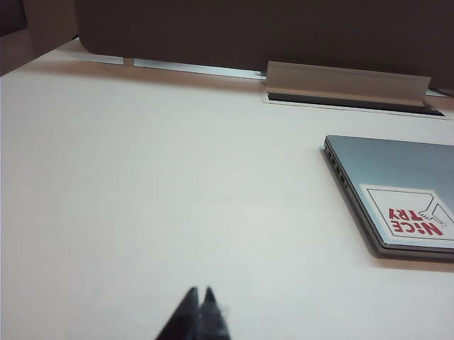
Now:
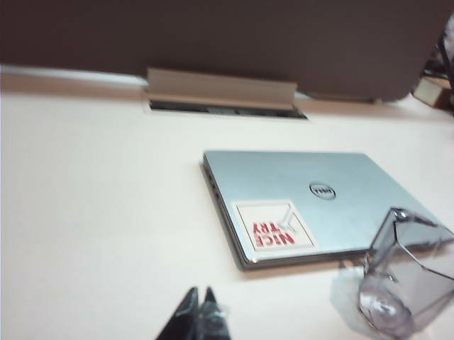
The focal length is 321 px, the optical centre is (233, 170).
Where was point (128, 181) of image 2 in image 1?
[251, 158]
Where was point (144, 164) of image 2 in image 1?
[265, 145]
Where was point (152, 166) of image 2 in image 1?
[273, 148]
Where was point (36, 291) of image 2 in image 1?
[171, 237]
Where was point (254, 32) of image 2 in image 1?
[385, 21]
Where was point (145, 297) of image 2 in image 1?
[269, 261]
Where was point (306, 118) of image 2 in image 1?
[441, 115]
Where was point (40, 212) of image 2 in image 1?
[175, 174]
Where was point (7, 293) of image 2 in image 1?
[146, 235]
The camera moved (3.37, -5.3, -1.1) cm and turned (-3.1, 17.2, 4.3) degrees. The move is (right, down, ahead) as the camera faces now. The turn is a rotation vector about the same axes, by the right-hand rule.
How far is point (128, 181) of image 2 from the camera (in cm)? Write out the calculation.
In image 1: (251, 158)
Lens distortion: small
Corrected for the turn = (251, 158) rotated by (3.1, -17.2, -4.3) degrees = (151, 142)
Disparity in y = 142 - 181 = -39 px
Pixels from centre = 142 - 170 = -28 px
Depth = (focal length * move down - pixels from centre * move ahead) / disparity = (321 * (-5.3) - (-28) * (-1.1)) / (-39) = (-1701.3 - 30.8) / (-39) = -1732.1 / (-39) = 44.4 cm
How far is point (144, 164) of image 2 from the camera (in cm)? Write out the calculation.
In image 1: (265, 145)
Lens distortion: small
Corrected for the turn = (265, 145) rotated by (3.1, -17.2, -4.3) degrees = (165, 128)
Disparity in y = 128 - 164 = -36 px
Pixels from centre = 128 - 170 = -42 px
Depth = (focal length * move down - pixels from centre * move ahead) / disparity = (321 * (-5.3) - (-42) * (-1.1)) / (-36) = (-1701.3 - 46.2) / (-36) = -1747.5 / (-36) = 48.5 cm
